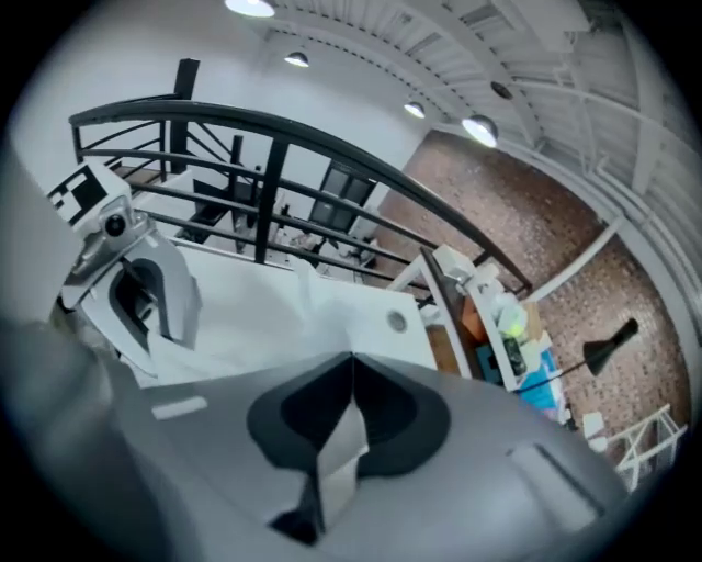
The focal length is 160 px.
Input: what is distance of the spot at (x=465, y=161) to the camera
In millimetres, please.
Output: 2962mm
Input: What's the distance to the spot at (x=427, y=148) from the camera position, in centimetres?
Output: 435.0cm
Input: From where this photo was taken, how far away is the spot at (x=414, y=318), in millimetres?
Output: 425mm
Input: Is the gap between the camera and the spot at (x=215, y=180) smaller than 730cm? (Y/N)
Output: Y
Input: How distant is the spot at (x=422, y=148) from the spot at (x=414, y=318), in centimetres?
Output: 635.6cm
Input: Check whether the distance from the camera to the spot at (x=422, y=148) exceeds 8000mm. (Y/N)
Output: N
